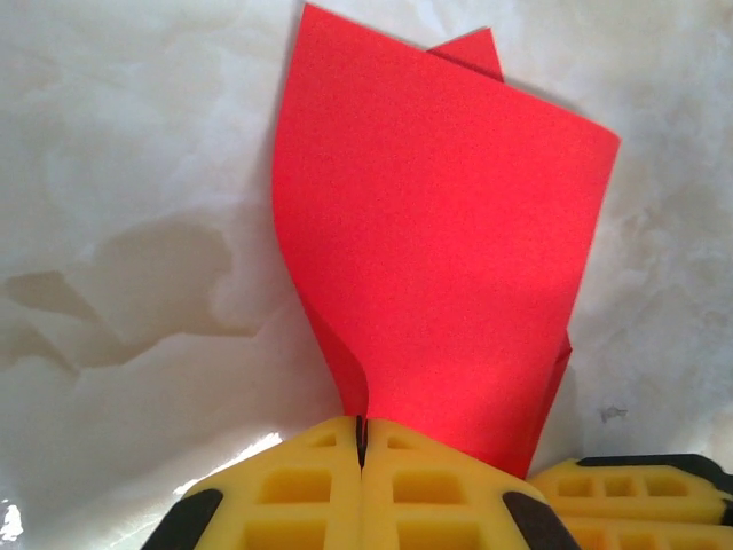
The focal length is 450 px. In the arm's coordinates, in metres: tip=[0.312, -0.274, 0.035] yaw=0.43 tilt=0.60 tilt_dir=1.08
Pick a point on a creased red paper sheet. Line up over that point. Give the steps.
Creased red paper sheet: at (439, 191)
Where the gripper would land: (323, 409)
Error right in the image ~ 0.030 m
Error up in the image ~ 0.054 m
Image right, in the arm's axes = (cos(yaw), sin(yaw)) = (cos(0.43), sin(0.43)) = (0.909, 0.417)
Image up, in the arm's axes = (-sin(yaw), cos(yaw)) = (-0.417, 0.909)
Move = error right * image right + error up * image up = 0.030 * (0.909, 0.417) + 0.054 * (-0.417, 0.909) = (0.005, 0.062) m
New position = tip + move = (0.312, -0.274) + (0.005, 0.062) = (0.317, -0.212) m
Distance to move = sqrt(0.005**2 + 0.062**2) = 0.062 m
Lined up already (within 0.02 m)? 0.062 >= 0.02, so no
